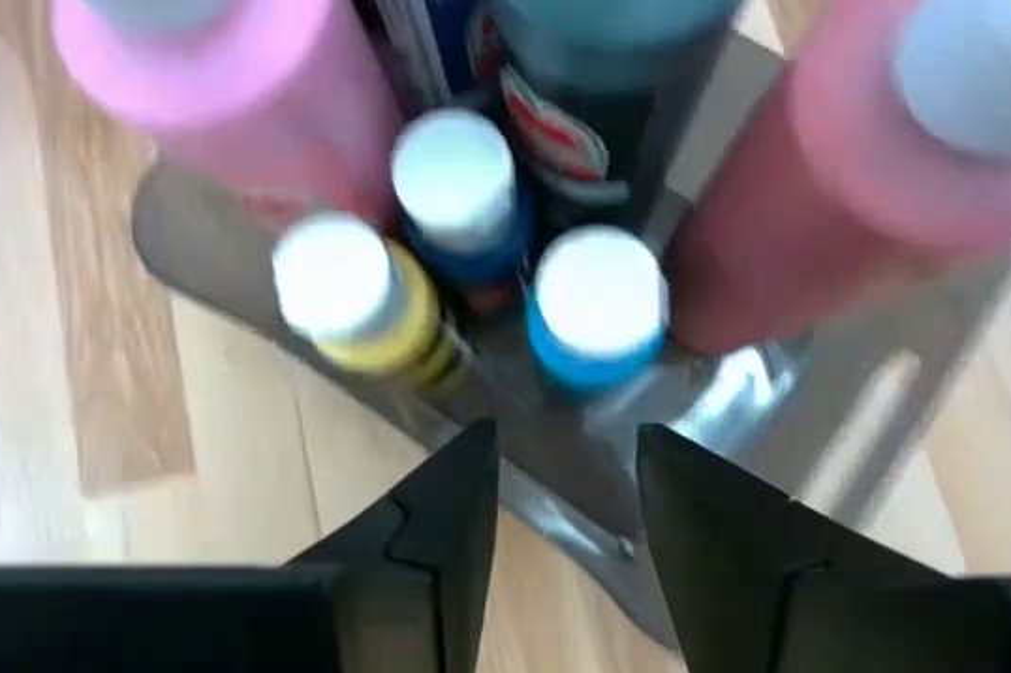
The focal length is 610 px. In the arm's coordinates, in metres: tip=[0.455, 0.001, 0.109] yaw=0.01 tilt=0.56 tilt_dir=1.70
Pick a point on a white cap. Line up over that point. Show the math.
White cap: at (451, 156)
Where the gripper would land: (566, 455)
Offset right in the picture ≈ -0.025 m
Offset up in the picture ≈ 0.064 m
Picture right, in the arm's axes = (cos(yaw), sin(yaw)) = (cos(0.01), sin(0.01)) = (1.000, 0.010)
Picture up, in the arm's axes = (-sin(yaw), cos(yaw)) = (-0.010, 1.000)
Move = offset right * picture right + offset up * picture up = -0.025 * (1.000, 0.010) + 0.064 * (-0.010, 1.000) = (-0.026, 0.064) m
Target = tip + move = (0.455, 0.001) + (-0.026, 0.064) = (0.429, 0.065) m
Length of the move = sqrt((-0.026)^2 + 0.064^2) = 0.069 m
Already lined up (within 0.02 m)? 0.069 >= 0.02, so no
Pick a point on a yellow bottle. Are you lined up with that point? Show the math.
Yellow bottle: at (359, 303)
Where the gripper would land: (566, 455)
Offset right in the picture ≈ -0.045 m
Offset up in the picture ≈ 0.029 m
Picture right, in the arm's axes = (cos(yaw), sin(yaw)) = (cos(0.01), sin(0.01)) = (1.000, 0.010)
Picture up, in the arm's axes = (-sin(yaw), cos(yaw)) = (-0.010, 1.000)
Move = offset right * picture right + offset up * picture up = -0.045 * (1.000, 0.010) + 0.029 * (-0.010, 1.000) = (-0.045, 0.029) m
Target = tip + move = (0.455, 0.001) + (-0.045, 0.029) = (0.410, 0.030) m
Length of the move = sqrt((-0.045)^2 + 0.029^2) = 0.054 m
Lined up (within 0.02 m)? 0.054 >= 0.02, so no
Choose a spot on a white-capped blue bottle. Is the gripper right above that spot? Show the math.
White-capped blue bottle: at (598, 299)
Where the gripper would land: (566, 455)
Offset right in the picture ≈ 0.006 m
Offset up in the picture ≈ 0.031 m
Picture right, in the arm's axes = (cos(yaw), sin(yaw)) = (cos(0.01), sin(0.01)) = (1.000, 0.010)
Picture up, in the arm's axes = (-sin(yaw), cos(yaw)) = (-0.010, 1.000)
Move = offset right * picture right + offset up * picture up = 0.006 * (1.000, 0.010) + 0.031 * (-0.010, 1.000) = (0.006, 0.031) m
Target = tip + move = (0.455, 0.001) + (0.006, 0.031) = (0.461, 0.032) m
Length of the move = sqrt(0.006^2 + 0.031^2) = 0.032 m
Lined up (within 0.02 m)? 0.032 >= 0.02, so no
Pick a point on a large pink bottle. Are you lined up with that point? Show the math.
Large pink bottle: at (243, 78)
Where the gripper would land: (566, 455)
Offset right in the picture ≈ -0.053 m
Offset up in the picture ≈ 0.059 m
Picture right, in the arm's axes = (cos(yaw), sin(yaw)) = (cos(0.01), sin(0.01)) = (1.000, 0.010)
Picture up, in the arm's axes = (-sin(yaw), cos(yaw)) = (-0.010, 1.000)
Move = offset right * picture right + offset up * picture up = -0.053 * (1.000, 0.010) + 0.059 * (-0.010, 1.000) = (-0.054, 0.058) m
Target = tip + move = (0.455, 0.001) + (-0.054, 0.058) = (0.401, 0.059) m
Length of the move = sqrt((-0.054)^2 + 0.058^2) = 0.079 m
Lined up (within 0.02 m)? 0.079 >= 0.02, so no
